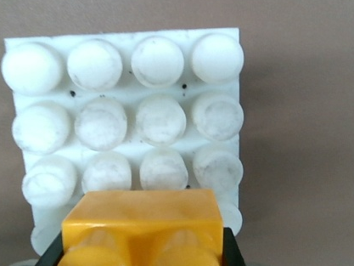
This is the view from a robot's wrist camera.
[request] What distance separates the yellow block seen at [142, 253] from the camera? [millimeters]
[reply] Approximately 130 millimeters.
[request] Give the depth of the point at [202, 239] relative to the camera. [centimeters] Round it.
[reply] The depth is 13 centimeters.
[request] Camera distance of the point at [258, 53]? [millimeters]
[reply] 194 millimeters.
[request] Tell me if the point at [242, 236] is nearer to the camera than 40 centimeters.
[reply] yes
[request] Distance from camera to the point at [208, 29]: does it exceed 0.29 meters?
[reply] no
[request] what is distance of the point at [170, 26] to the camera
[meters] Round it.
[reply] About 0.18 meters from the camera.
